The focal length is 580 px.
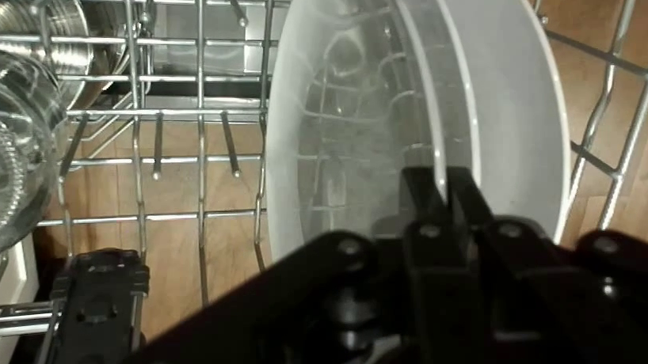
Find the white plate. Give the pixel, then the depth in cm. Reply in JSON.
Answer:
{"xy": [341, 135], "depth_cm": 27.0}

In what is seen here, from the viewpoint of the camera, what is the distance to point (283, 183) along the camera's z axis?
1.021 ft

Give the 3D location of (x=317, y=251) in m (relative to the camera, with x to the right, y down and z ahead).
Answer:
(-0.001, 0.014, 0.120)

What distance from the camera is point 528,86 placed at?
238mm

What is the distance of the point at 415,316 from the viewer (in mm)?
93

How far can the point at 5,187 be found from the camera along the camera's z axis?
8.31 inches

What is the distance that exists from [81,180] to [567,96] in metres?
0.921

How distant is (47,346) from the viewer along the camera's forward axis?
33.7cm

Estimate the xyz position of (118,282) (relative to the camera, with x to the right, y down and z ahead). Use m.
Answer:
(-0.135, 0.066, 0.390)

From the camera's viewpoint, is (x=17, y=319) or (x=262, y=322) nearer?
(x=262, y=322)

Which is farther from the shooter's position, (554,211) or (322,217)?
(322,217)

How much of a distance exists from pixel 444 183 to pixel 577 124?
44.17 inches

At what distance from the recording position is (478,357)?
82 mm

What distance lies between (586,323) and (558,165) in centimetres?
14.8

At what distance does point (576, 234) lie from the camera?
4.278 ft

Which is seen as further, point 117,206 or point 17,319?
point 117,206

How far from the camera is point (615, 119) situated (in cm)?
117.6

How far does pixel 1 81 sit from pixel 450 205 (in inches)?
6.84
